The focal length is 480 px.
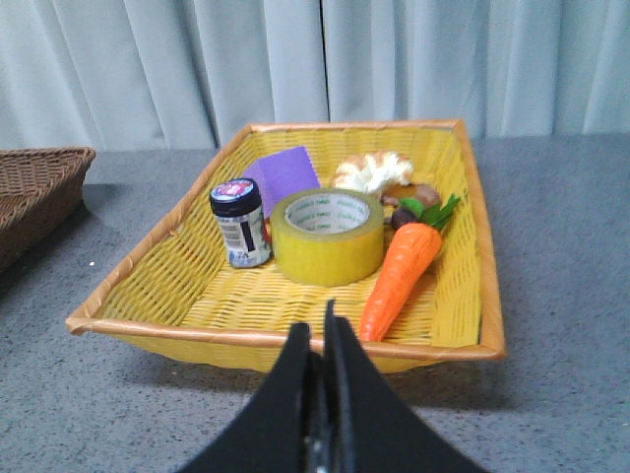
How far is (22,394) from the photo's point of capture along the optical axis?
378mm

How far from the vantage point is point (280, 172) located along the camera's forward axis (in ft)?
1.692

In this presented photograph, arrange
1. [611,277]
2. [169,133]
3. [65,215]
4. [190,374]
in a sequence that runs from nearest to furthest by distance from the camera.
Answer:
[190,374] → [611,277] → [65,215] → [169,133]

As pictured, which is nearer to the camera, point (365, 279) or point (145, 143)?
point (365, 279)

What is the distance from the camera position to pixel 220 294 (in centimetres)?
45.0

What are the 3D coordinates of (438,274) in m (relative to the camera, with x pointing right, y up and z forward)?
(0.113, -0.044, 0.434)

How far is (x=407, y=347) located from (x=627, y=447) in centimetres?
14.9

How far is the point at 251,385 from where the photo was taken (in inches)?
14.36

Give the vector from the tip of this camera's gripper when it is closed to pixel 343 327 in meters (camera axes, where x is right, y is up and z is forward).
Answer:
(0.004, 0.009, -0.009)

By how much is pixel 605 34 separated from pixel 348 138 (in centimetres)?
37.2

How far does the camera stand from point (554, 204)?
55.6 cm

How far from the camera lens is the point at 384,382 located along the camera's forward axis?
0.085 m

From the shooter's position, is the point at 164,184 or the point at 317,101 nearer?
the point at 164,184

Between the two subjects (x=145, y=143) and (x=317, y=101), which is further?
(x=145, y=143)

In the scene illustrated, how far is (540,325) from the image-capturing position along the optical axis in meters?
0.393

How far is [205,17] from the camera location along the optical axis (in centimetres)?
70.7

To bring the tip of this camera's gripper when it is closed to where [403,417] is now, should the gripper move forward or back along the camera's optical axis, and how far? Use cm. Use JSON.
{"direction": "back", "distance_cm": 4.3}

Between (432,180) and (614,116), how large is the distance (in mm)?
325

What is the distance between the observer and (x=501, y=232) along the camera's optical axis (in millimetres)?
515

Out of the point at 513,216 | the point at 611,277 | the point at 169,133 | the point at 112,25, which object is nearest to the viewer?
the point at 611,277

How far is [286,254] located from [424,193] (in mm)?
175

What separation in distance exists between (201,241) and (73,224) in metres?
0.226

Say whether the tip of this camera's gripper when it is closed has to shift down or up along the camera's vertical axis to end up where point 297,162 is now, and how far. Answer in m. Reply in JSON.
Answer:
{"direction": "up", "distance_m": 0.101}

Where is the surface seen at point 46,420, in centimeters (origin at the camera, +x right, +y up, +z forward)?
(-19.3, -14.2, 35.5)

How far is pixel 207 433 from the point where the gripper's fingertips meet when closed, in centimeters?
25.4

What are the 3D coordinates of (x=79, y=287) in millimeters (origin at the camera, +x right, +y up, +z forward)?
(-236, -63, 495)

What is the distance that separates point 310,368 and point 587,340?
358mm
